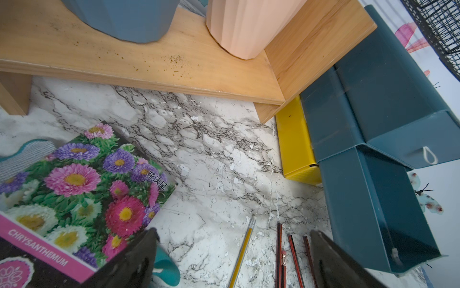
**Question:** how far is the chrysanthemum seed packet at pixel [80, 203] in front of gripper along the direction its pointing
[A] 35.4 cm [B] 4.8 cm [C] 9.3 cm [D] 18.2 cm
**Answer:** B

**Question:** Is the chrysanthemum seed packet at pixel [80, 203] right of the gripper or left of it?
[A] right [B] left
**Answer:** B

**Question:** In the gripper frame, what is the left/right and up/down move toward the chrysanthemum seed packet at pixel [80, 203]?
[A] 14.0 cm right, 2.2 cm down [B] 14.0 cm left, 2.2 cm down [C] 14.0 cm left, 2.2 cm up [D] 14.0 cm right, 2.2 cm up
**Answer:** B

